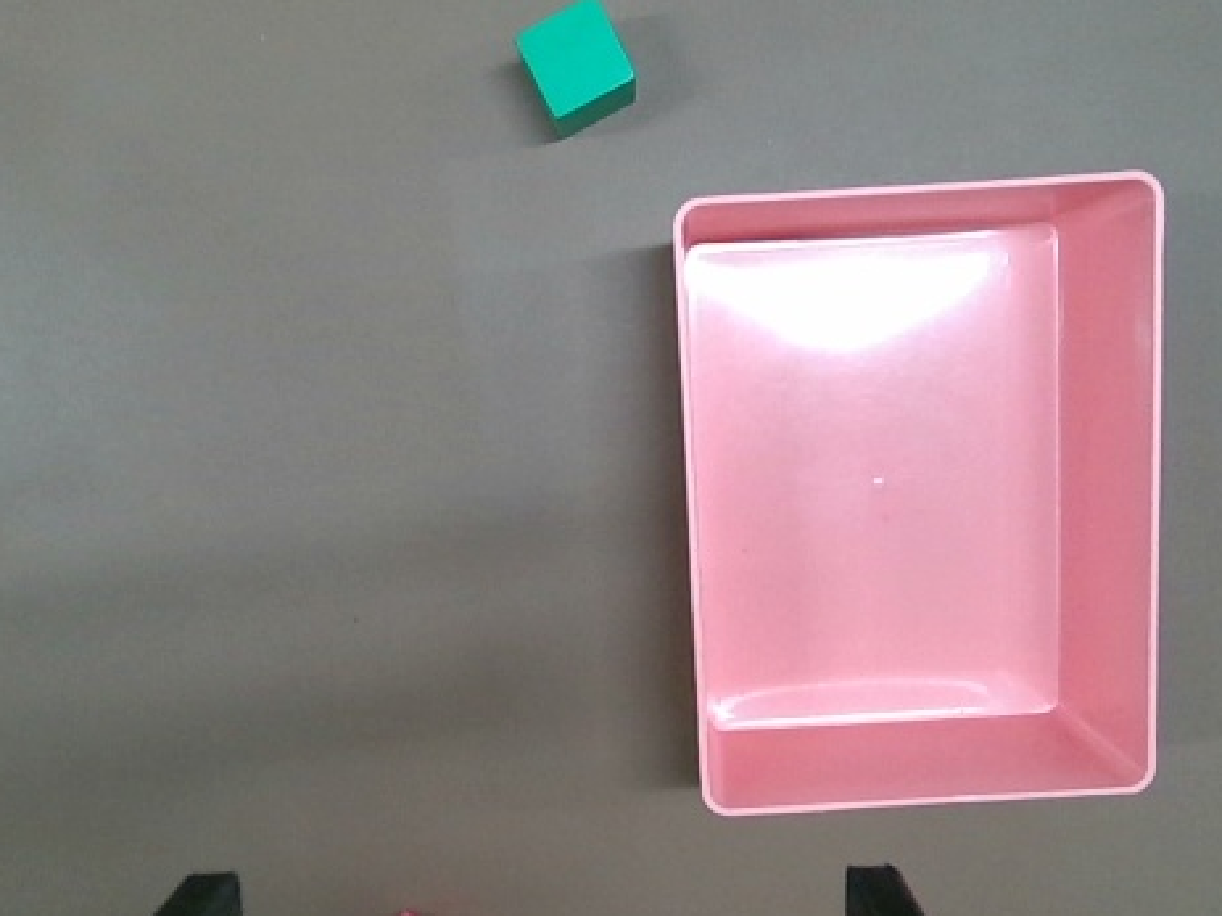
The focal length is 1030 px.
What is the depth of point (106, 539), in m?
0.636
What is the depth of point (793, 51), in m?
0.585
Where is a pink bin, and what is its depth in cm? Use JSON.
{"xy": [919, 362], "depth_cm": 60.7}
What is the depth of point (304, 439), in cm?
62.4
